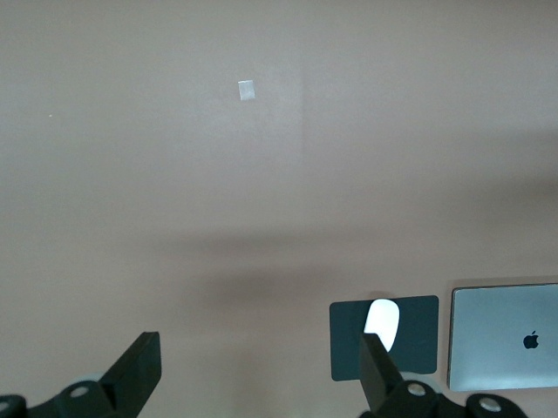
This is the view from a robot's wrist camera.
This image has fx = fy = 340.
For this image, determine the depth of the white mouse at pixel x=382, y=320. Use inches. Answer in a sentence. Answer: The white mouse at pixel x=382, y=320 lies at roughly 24.6 in from the camera.
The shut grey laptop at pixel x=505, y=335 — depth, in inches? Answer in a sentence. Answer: The camera sees the shut grey laptop at pixel x=505, y=335 at a depth of 25.5 in.
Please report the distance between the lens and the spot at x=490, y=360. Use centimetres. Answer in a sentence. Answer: Relative to the camera, the spot at x=490, y=360 sits at a depth of 65.4 cm.
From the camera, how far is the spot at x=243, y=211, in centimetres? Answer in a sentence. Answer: From the lens, the spot at x=243, y=211 is about 59.3 cm away.
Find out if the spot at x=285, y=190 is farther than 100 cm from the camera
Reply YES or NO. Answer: NO.
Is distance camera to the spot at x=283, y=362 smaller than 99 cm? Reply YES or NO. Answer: YES.
